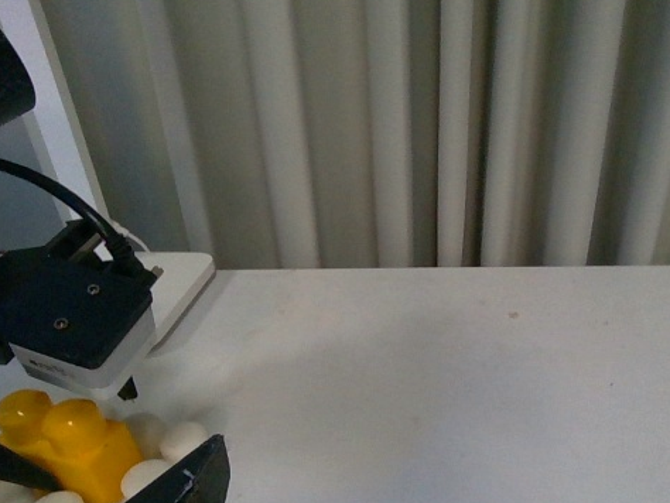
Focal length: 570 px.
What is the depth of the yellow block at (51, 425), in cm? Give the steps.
Physical size: about 6.6 cm
Endpoints: (10, 395), (122, 476)
Size in pixels = sqrt((122 - 10)^2 + (476 - 395)^2) = 138 px
Depth = focal length * physical size / size in pixels = 570 * 6.6 / 138 = 27.3 cm
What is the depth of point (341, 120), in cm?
53.8
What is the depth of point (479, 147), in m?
0.525
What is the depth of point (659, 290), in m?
0.521
